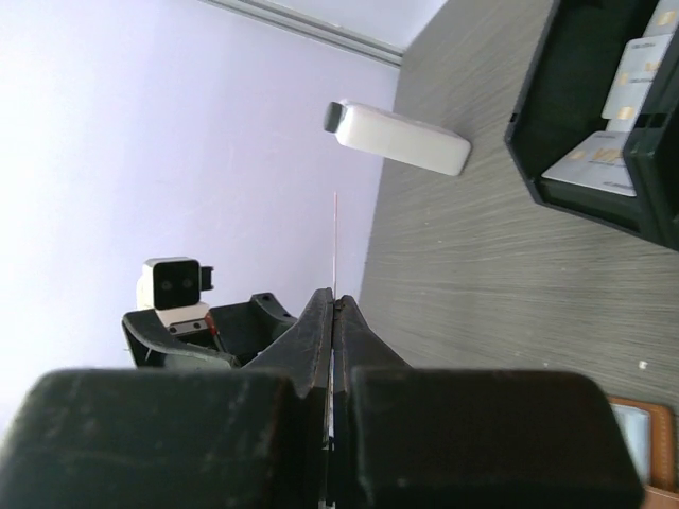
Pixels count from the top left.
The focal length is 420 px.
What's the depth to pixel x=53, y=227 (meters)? 0.741 m
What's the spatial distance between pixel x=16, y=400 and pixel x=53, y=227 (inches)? 12.1 in
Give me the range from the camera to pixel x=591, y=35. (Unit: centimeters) 29.3 cm
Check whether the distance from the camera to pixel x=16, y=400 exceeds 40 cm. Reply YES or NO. YES
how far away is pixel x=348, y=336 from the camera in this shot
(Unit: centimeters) 10.1 cm
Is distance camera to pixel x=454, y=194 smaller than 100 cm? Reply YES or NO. YES
